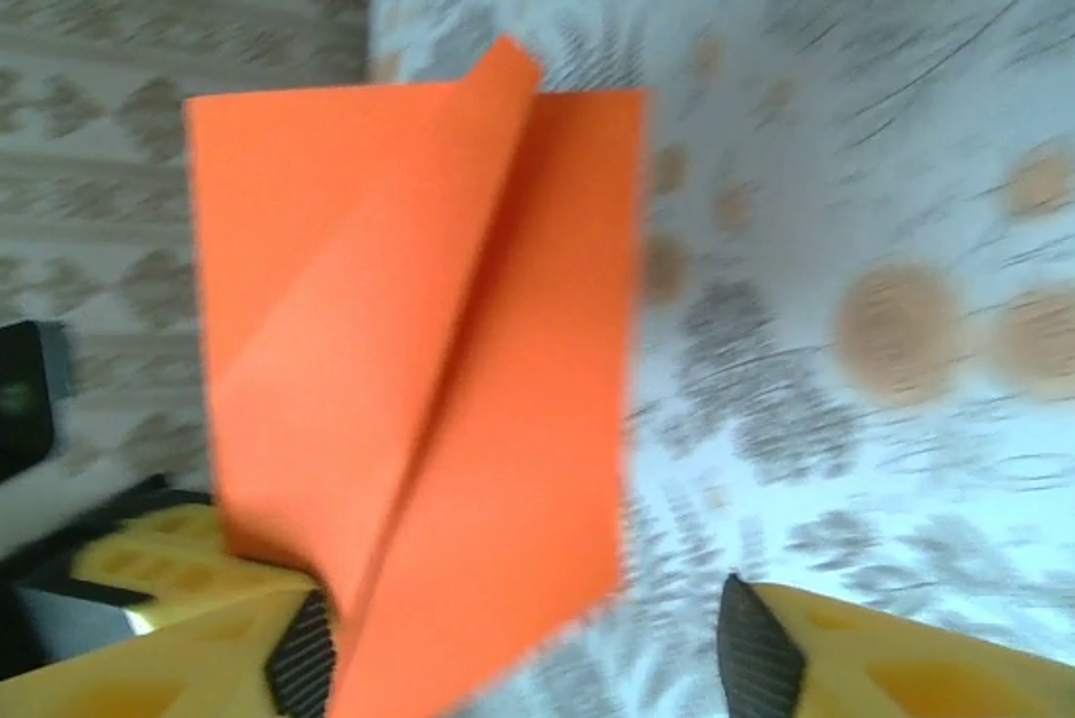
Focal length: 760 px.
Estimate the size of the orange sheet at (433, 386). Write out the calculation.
Physical size ≈ 12.7 cm
Opposite edges: (413, 86), (456, 702)
Size in the image = √((456 − 413)² + (702 − 86)²) = 617 px
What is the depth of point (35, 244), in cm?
58.7
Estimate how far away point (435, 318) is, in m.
0.140
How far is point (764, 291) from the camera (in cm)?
25.2
